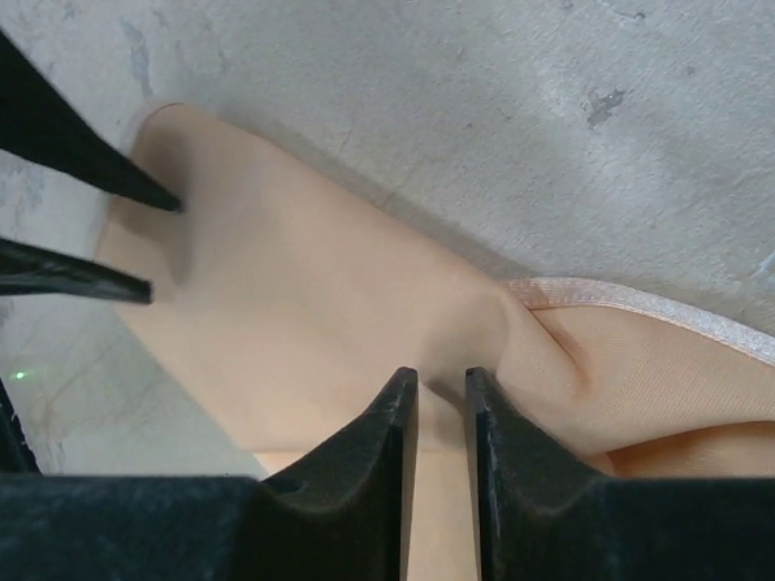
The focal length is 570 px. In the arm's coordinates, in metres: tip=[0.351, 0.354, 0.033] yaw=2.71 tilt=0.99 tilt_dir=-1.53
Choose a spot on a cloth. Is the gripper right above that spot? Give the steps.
Cloth: at (312, 298)
Where the gripper would land: (476, 371)
Error right in the picture ~ -0.057 m
Error up in the picture ~ 0.021 m
Picture right, in the arm's axes = (cos(yaw), sin(yaw)) = (cos(2.71), sin(2.71)) = (-0.908, 0.418)
Picture up, in the arm's axes = (-sin(yaw), cos(yaw)) = (-0.418, -0.908)
Move = error right * picture right + error up * picture up = -0.057 * (-0.908, 0.418) + 0.021 * (-0.418, -0.908) = (0.043, -0.043) m
Target = tip + move = (0.351, 0.354) + (0.043, -0.043) = (0.394, 0.311) m
Distance to move = sqrt(0.043**2 + (-0.043)**2) = 0.061 m
Lined up (within 0.02 m)? 0.061 >= 0.02, so no
